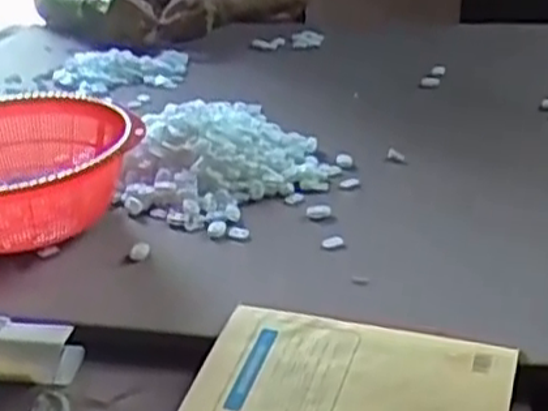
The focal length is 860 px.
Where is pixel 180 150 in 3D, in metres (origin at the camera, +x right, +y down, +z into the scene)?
(-0.099, -0.058, 0.911)

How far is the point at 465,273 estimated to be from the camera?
117.1 centimetres

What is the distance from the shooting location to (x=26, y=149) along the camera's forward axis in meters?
0.947

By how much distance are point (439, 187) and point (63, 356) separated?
0.518 metres

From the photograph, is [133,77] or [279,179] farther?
[133,77]

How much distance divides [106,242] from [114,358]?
6.85 inches

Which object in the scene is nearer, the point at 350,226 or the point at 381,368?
the point at 381,368

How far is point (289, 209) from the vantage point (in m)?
0.854

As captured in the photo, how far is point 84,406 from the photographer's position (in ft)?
1.996

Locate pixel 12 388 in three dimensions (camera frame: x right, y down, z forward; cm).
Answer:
(-19.4, 13.5, 62.4)

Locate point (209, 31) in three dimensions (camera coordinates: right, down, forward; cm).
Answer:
(-10.9, -29.1, 146.7)

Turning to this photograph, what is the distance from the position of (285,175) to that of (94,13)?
696 mm

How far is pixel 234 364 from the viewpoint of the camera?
61.0 centimetres

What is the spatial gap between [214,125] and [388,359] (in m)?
0.427

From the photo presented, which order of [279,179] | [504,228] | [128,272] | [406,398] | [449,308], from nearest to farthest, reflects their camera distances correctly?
[406,398], [128,272], [279,179], [504,228], [449,308]

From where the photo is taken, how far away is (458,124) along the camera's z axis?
0.893 metres

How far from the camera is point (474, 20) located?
1523 mm

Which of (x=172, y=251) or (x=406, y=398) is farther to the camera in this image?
(x=172, y=251)

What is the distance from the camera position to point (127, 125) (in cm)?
86.1

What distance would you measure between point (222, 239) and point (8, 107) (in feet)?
0.923

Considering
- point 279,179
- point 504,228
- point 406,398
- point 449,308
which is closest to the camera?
point 406,398

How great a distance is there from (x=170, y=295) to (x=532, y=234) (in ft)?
1.851

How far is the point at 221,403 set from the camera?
57.8 cm
